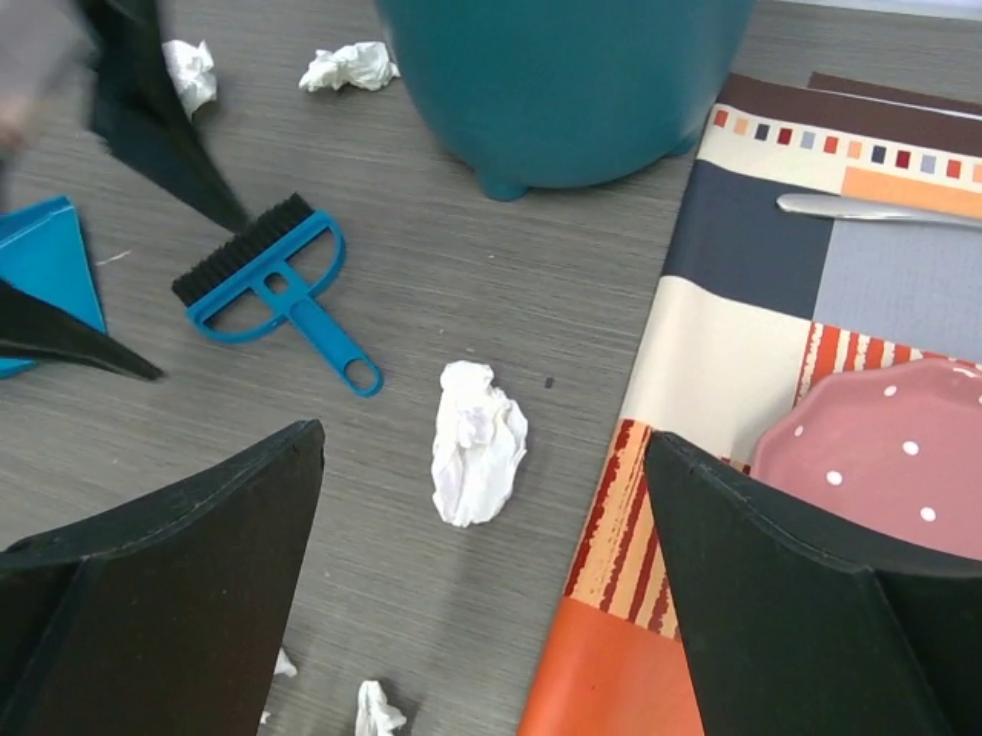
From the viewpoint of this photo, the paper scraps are 30 cm away.
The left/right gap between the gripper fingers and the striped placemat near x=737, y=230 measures 15 cm right.
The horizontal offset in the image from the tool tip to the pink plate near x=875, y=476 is 19 cm right.
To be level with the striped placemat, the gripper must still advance 21 cm.
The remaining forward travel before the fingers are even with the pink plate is 6 cm.
